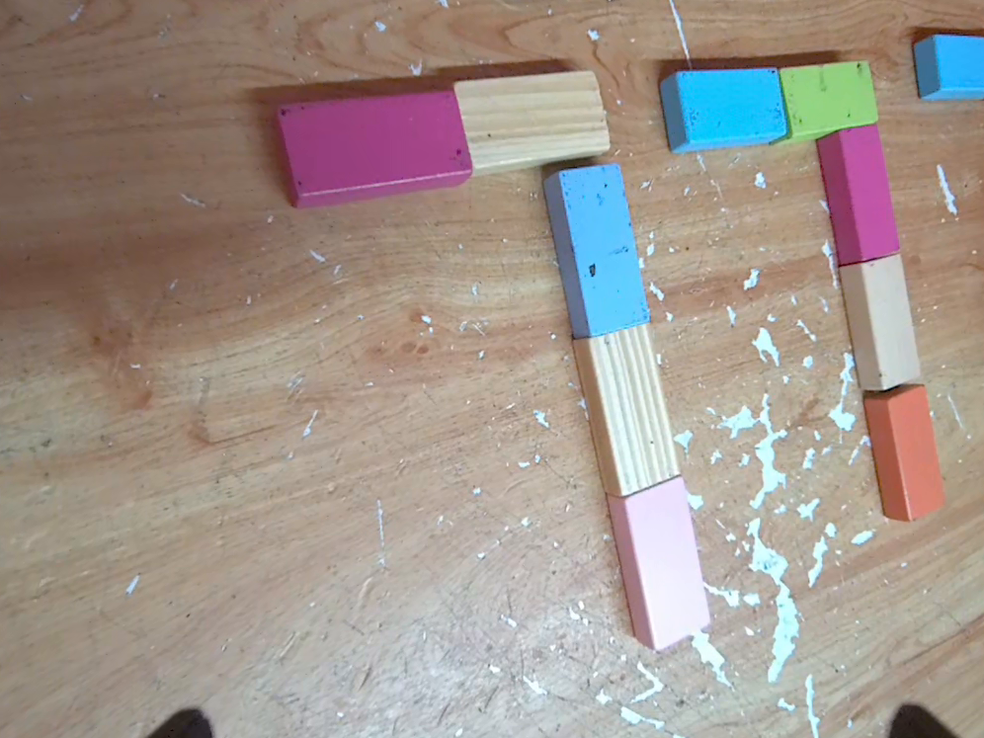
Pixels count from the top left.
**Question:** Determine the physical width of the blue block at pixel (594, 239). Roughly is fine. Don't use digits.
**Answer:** three centimetres

